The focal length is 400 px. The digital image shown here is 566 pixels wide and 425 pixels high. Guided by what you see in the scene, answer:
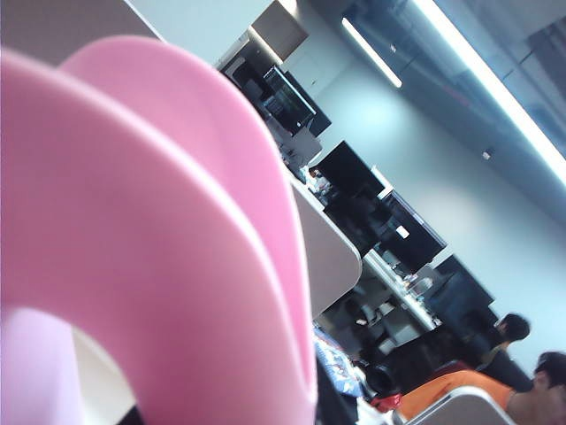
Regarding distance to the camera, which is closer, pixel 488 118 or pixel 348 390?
pixel 348 390

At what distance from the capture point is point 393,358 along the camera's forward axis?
2.56 metres

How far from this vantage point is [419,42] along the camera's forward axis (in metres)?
4.81

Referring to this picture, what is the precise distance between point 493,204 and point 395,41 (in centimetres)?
239.5

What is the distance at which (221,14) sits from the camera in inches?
82.50

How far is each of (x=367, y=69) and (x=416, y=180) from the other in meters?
1.78

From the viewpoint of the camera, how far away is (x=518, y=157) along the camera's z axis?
4.55m

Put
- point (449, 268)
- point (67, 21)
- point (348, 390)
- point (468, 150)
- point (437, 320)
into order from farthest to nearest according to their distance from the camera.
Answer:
point (468, 150) > point (449, 268) > point (437, 320) > point (348, 390) > point (67, 21)

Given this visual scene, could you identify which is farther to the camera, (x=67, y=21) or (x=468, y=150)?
(x=468, y=150)

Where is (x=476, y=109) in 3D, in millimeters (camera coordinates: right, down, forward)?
(2228, -1205, 4788)

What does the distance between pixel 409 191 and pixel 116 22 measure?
15.748ft

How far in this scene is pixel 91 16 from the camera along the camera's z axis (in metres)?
0.48

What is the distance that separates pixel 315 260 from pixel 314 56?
5.87 meters

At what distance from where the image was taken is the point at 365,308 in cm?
381.8

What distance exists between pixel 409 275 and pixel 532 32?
7.491 ft

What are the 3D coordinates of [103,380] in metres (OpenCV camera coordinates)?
(-0.238, 0.217, 0.520)

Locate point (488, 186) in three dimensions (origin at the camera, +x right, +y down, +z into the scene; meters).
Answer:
(2.322, -0.287, 4.680)

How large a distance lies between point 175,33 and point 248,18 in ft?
1.36

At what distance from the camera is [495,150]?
185.49 inches

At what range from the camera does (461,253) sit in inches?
180.58

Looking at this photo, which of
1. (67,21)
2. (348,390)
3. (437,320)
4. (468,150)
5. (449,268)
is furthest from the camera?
(468,150)

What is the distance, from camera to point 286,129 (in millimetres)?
3988

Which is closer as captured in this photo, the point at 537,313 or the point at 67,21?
the point at 67,21
